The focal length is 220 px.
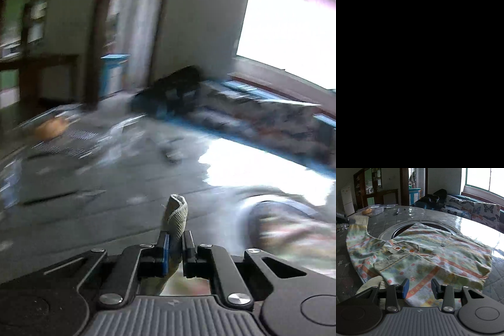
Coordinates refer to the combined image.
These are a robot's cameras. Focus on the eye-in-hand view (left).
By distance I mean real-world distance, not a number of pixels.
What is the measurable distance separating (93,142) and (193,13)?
77.47 inches

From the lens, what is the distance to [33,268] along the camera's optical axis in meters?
0.20

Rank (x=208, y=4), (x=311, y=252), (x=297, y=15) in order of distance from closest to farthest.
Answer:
(x=311, y=252) < (x=208, y=4) < (x=297, y=15)

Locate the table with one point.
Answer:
[121,181]

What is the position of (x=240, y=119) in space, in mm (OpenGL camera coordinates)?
(626, 431, -1806)

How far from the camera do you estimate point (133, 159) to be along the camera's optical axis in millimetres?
447

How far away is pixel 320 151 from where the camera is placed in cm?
175.4

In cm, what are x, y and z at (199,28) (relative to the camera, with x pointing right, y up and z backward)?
(29.1, 135.9, -179.7)

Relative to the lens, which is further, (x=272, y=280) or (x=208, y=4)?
(x=208, y=4)

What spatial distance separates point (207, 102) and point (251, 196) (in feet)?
5.25

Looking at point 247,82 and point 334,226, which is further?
point 247,82

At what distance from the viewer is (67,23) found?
2073 mm

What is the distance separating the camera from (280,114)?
67.70 inches

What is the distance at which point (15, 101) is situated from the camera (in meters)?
2.75

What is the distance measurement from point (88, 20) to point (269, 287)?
9.244 ft

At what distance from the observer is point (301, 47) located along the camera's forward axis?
2.13m

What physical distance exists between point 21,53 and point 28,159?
2755 millimetres

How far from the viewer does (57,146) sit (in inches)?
17.27
